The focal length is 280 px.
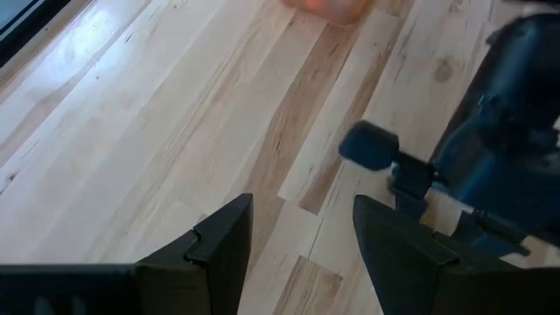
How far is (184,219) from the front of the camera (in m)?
0.27

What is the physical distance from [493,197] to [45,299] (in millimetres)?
196

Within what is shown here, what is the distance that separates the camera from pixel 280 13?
365 millimetres

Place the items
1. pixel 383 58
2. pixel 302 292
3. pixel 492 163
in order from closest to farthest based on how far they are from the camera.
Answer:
pixel 492 163 → pixel 302 292 → pixel 383 58

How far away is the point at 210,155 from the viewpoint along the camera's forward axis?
0.30m

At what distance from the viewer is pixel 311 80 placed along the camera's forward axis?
0.33 meters

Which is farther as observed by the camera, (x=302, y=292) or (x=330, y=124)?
(x=330, y=124)

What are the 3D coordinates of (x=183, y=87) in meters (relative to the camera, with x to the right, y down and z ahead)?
(-0.113, -0.084, 0.326)

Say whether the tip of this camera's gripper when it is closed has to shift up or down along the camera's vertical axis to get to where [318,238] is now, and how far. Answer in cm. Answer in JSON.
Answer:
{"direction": "down", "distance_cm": 5.5}

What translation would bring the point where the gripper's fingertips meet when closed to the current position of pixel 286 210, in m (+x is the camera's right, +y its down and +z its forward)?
(-0.005, 0.030, 0.167)

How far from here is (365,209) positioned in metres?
0.09

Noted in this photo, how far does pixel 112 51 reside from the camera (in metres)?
0.34

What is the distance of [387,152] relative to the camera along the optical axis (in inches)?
8.33

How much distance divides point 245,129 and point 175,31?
0.549 ft

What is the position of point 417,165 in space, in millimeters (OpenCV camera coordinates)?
(101, 4, 210)

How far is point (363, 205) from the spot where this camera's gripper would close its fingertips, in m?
0.02

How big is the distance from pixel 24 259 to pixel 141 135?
0.15m

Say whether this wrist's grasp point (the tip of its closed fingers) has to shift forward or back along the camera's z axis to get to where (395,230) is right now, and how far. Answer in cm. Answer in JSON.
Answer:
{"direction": "back", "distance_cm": 3.3}

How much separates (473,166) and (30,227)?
373 millimetres

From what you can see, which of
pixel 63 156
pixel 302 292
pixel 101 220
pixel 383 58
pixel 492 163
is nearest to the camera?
pixel 492 163

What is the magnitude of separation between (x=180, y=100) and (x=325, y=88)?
0.541 ft

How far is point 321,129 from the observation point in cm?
30.8

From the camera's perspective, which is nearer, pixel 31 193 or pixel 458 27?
pixel 31 193

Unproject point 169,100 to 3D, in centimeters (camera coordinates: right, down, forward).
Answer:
(-12.7, -6.8, 32.0)

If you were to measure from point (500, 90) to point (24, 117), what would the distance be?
441 mm

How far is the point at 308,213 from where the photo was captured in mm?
276

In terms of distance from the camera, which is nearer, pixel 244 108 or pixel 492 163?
pixel 492 163
